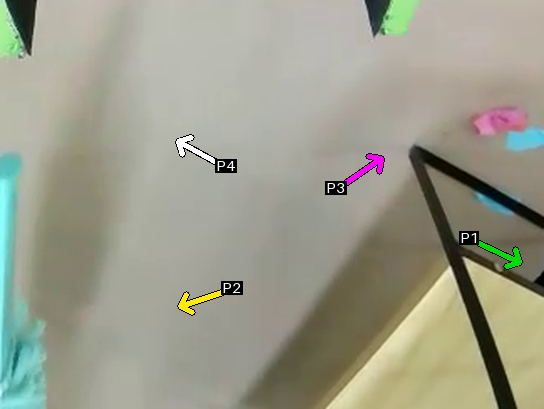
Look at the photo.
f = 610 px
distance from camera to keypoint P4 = 52.5 centimeters
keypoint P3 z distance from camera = 52.9 centimeters
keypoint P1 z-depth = 58.5 centimeters
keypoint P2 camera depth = 62.0 centimeters
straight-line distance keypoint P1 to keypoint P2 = 35.3 centimeters
